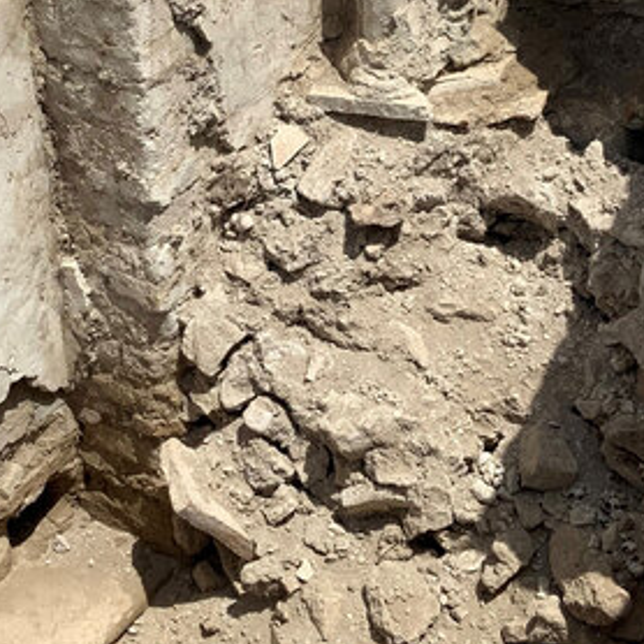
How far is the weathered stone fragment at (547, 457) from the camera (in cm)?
423.8
